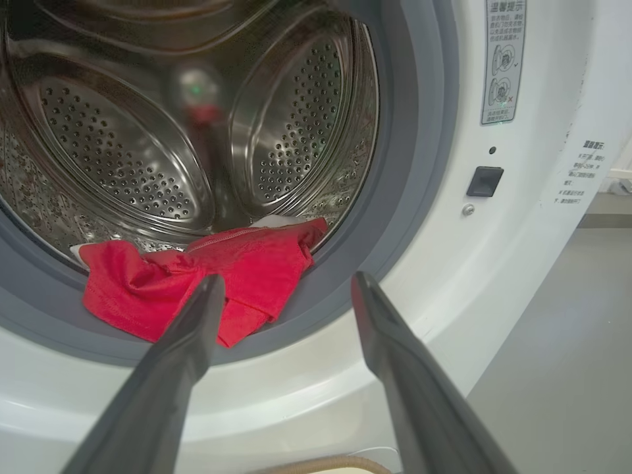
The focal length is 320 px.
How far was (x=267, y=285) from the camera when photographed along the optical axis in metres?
0.258

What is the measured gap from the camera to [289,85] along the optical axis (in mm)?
512

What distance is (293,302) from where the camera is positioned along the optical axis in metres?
0.264

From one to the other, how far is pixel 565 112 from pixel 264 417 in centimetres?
33.8

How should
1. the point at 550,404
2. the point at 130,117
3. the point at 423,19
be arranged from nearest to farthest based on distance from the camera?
the point at 423,19
the point at 130,117
the point at 550,404

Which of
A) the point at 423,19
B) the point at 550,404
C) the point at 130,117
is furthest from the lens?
the point at 550,404

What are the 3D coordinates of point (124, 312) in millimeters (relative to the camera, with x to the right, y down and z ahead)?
(-150, 59, 237)

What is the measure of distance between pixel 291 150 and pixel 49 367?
18.21 inches

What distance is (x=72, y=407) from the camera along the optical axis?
9.49 inches

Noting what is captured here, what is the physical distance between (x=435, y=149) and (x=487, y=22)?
7.1cm

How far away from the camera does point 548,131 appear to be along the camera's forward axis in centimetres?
22.0

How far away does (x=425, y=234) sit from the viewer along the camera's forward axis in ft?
0.827

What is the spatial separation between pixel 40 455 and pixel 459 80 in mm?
470

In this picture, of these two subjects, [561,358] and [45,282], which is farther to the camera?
[561,358]

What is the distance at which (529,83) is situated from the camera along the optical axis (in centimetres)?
21.0

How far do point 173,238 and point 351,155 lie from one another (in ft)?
1.093

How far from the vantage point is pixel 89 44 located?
39.9 centimetres

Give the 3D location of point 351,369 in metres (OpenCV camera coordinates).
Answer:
(0.032, 0.122, 0.297)

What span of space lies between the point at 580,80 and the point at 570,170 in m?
0.058

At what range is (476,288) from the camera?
0.895 feet

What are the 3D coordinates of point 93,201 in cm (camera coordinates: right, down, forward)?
(-36.3, -5.9, 49.7)

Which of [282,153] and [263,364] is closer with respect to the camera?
[263,364]
